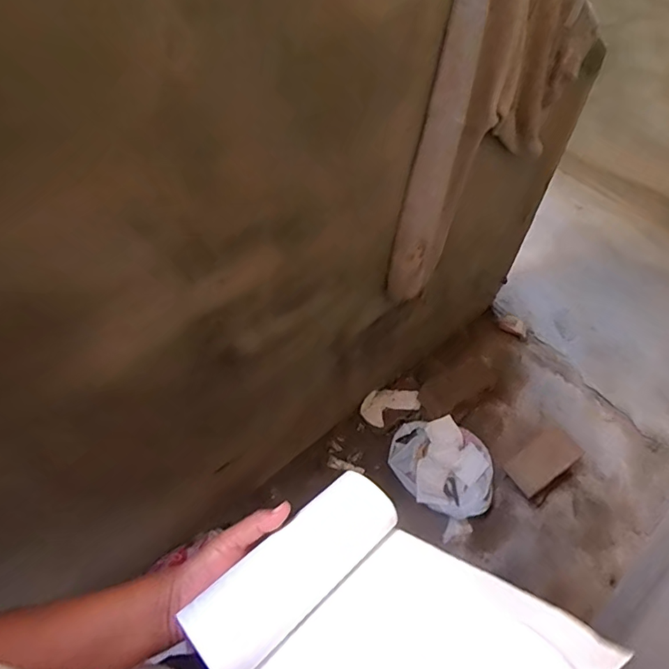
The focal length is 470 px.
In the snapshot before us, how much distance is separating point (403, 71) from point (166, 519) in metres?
1.115

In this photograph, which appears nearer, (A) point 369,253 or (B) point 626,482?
(A) point 369,253

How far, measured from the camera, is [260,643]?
378 millimetres

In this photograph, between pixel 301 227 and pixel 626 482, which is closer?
pixel 301 227

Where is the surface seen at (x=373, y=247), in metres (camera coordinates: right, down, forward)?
(0.084, -0.185, 0.974)

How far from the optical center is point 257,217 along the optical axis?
2.441 feet

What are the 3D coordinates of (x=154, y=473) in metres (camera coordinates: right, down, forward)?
(-0.379, 0.293, 1.021)

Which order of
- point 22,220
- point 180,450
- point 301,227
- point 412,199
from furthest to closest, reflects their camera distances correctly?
point 180,450, point 412,199, point 301,227, point 22,220

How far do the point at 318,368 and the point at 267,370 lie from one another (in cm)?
20.4

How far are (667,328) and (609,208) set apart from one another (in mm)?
782

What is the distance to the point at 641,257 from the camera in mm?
2309

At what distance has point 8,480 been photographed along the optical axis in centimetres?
76.2

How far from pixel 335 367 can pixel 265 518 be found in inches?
33.94

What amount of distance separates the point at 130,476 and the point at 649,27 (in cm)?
255.5

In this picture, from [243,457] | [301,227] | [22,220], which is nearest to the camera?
[22,220]

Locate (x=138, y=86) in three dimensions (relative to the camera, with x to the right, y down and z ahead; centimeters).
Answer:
(-19.4, -24.7, 46.4)

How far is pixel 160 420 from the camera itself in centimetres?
91.7

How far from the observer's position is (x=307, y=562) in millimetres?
429

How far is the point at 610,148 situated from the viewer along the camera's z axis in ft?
7.288

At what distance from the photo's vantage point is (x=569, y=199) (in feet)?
7.973

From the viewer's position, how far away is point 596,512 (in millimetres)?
1486

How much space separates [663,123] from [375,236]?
1943 millimetres

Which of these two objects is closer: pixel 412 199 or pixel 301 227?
pixel 301 227
